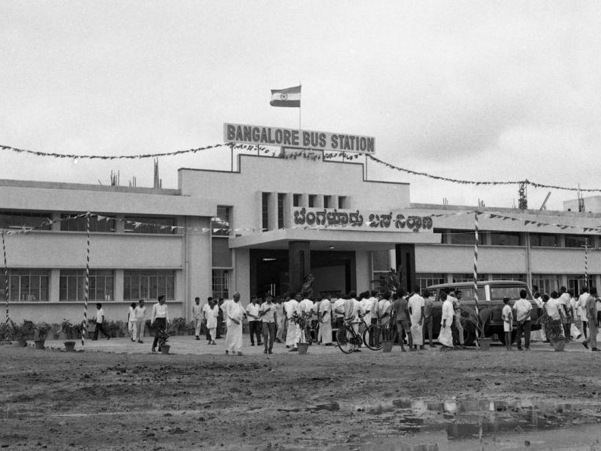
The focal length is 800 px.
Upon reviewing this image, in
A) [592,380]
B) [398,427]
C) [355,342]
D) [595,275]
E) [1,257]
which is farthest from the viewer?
[595,275]

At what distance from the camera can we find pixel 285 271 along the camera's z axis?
3863cm

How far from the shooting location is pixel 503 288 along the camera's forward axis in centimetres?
2311

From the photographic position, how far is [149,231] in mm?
33753

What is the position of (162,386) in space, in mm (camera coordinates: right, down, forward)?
(-2306, 2688, 13383)

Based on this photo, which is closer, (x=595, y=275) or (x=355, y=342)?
(x=355, y=342)

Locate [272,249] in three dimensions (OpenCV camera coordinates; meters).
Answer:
(-1.25, 1.08, 35.98)

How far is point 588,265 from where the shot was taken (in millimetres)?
45089

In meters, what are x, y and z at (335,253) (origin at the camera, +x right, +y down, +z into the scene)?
(1.63, 1.31, 37.70)

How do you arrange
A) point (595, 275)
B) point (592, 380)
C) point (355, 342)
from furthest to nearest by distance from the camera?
point (595, 275), point (355, 342), point (592, 380)

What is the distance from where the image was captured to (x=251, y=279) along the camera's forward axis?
116ft

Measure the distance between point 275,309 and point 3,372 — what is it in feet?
27.0

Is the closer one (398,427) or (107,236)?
(398,427)

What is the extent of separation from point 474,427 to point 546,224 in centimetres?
3343

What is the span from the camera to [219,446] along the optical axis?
8102mm

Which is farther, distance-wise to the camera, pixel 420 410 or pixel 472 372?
pixel 472 372

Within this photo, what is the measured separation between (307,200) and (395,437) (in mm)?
28540

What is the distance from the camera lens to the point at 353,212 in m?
32.9

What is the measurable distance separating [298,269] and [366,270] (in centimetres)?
708

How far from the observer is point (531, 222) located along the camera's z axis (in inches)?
1570

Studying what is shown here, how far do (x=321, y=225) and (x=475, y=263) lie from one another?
10218mm

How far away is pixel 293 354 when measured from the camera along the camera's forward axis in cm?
2080

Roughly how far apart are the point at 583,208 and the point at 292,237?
28659mm
